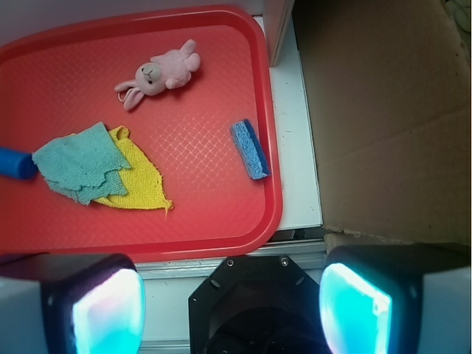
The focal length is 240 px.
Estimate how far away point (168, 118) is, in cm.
31.9
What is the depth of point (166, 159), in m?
0.316
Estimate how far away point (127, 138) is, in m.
0.318
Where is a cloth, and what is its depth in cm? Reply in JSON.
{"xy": [79, 165], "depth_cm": 30.8}
